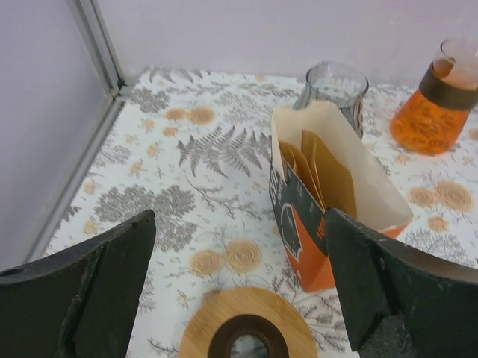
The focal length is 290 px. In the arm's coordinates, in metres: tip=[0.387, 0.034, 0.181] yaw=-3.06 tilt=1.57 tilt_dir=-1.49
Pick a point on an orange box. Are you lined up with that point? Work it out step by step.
Orange box: pixel (384, 210)
Going straight down, the gripper lands at: (242, 311)
Gap right in the picture: about 0.110 m
Gap up in the picture: about 0.045 m
Picture right, in the arm's axes = (cos(yaw), sin(yaw)) = (cos(-3.06), sin(-3.06)) = (-0.997, -0.082)
Picture up, in the arm's axes = (-sin(yaw), cos(yaw)) = (0.082, -0.997)
Move = gap right * picture right + gap up * picture up = 0.110 * (-0.997, -0.082) + 0.045 * (0.082, -0.997) = (-0.106, -0.054) m
Target = tip + move = (0.387, 0.034) + (-0.106, -0.054) = (0.281, -0.020) m
Length of the move = sqrt((-0.106)^2 + (-0.054)^2) = 0.119 m
Lined up (within 0.02 m)? 0.119 >= 0.02, so no
